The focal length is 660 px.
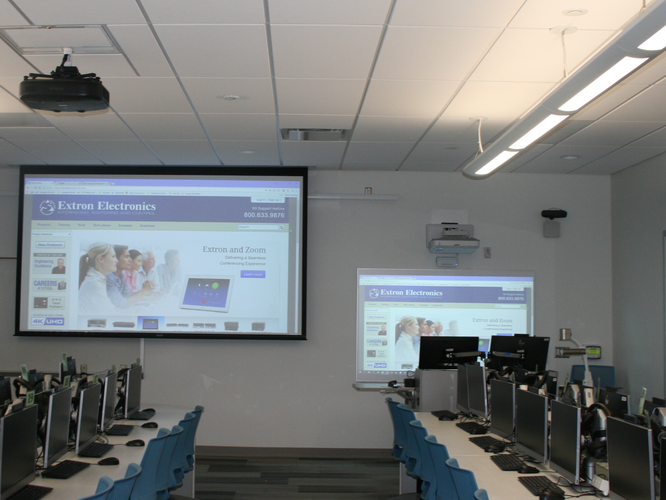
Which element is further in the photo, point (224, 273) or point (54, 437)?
point (224, 273)

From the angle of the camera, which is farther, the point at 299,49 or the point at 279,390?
the point at 279,390

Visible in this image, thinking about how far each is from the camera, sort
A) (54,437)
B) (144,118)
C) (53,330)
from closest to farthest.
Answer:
(54,437) < (144,118) < (53,330)

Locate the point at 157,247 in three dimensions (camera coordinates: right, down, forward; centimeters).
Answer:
(-200, -2, 730)

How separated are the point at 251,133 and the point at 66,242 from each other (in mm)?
2796

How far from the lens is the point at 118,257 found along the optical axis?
7.26 metres

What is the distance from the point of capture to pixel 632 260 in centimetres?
745

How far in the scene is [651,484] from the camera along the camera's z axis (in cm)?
312

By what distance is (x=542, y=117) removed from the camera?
3878 mm

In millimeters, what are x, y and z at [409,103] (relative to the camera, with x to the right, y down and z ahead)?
(574, -1114, 5019)

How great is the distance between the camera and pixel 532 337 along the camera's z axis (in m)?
6.22

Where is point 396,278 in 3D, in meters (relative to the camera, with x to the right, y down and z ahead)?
(0.73, 0.33, 7.76)

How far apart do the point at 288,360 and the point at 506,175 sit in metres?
3.35

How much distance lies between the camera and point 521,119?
4165 millimetres

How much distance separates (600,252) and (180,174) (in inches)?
195

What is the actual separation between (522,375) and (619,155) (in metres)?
2.65

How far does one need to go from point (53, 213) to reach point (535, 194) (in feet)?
18.4

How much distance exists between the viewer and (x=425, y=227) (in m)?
7.81

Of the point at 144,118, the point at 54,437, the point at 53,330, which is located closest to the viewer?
the point at 54,437

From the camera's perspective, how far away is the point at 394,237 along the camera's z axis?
25.5 feet

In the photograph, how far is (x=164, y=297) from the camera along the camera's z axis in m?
7.30

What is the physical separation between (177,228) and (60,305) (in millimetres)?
1605

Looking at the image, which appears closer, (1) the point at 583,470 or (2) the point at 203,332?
(1) the point at 583,470
